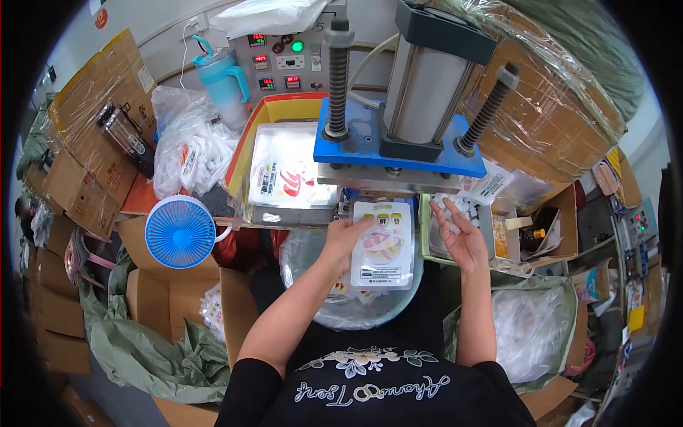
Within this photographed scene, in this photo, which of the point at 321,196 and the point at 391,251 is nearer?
the point at 391,251

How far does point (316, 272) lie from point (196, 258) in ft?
1.006

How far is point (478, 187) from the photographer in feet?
1.339

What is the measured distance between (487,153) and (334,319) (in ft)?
1.605

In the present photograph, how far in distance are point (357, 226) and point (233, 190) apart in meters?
0.269

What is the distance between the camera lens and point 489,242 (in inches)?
16.27

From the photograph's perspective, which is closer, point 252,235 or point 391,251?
point 391,251

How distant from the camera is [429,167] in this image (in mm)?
257

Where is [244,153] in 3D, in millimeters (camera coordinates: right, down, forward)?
(-237, -150, 460)

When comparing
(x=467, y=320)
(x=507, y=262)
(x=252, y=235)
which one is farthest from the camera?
(x=252, y=235)

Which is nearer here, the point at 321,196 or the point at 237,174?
the point at 237,174

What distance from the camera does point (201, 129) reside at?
0.472 meters

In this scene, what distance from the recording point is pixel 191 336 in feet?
2.287

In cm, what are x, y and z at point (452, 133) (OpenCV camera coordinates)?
(15.9, -12.4, 27.8)

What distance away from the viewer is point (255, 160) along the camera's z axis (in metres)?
0.451

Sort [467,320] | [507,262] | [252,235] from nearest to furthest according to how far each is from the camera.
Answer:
1. [467,320]
2. [507,262]
3. [252,235]

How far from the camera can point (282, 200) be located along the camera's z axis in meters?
0.445

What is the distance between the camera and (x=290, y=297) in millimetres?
315

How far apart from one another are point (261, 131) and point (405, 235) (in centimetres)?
41.6

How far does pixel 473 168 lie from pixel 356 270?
260mm

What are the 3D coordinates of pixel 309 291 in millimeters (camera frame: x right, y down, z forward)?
(-54, 114, 319)

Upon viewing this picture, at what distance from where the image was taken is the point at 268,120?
56.6 cm

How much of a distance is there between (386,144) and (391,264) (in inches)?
9.26
